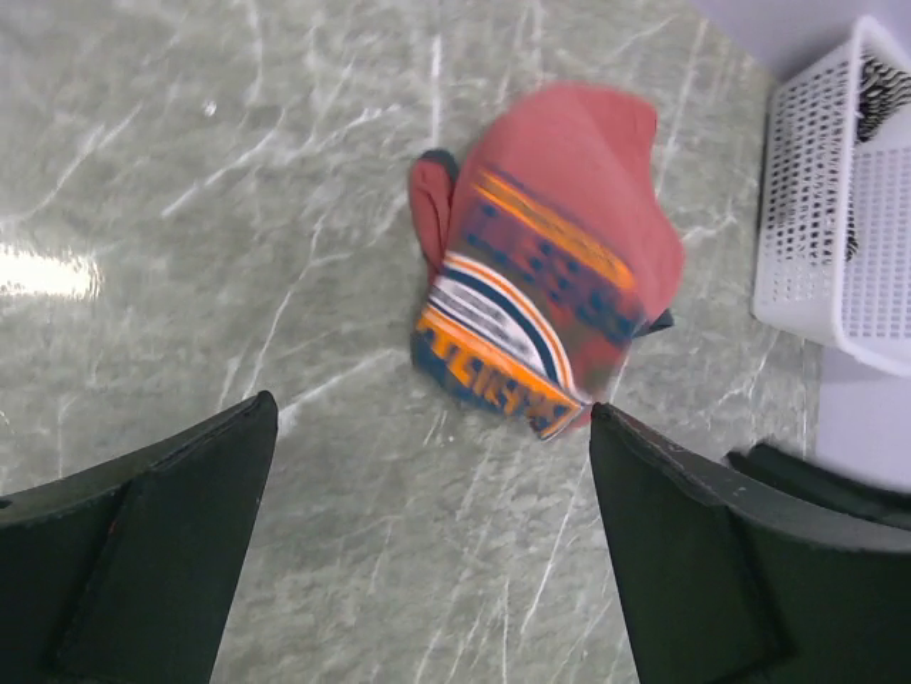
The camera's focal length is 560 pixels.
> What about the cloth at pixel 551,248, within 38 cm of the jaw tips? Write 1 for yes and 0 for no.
1
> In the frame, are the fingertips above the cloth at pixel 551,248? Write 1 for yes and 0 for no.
0
